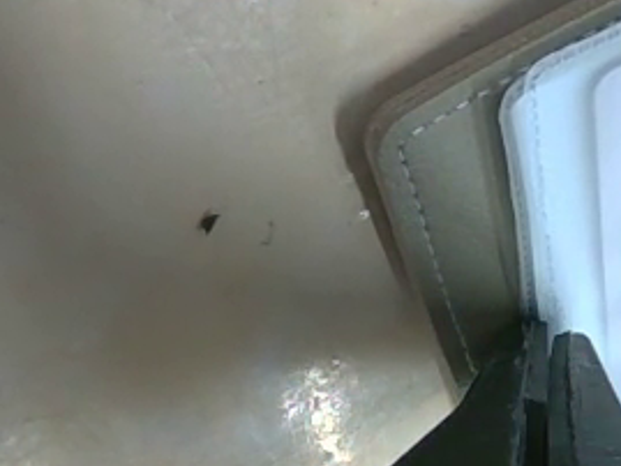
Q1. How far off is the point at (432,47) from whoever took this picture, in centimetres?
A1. 11.4

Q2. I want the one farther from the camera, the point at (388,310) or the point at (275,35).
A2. point at (388,310)

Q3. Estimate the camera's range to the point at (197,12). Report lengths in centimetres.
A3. 9.8

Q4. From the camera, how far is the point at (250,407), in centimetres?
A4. 12.9

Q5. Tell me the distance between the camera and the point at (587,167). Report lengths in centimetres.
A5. 12.4

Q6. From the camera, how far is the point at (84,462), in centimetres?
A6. 12.1

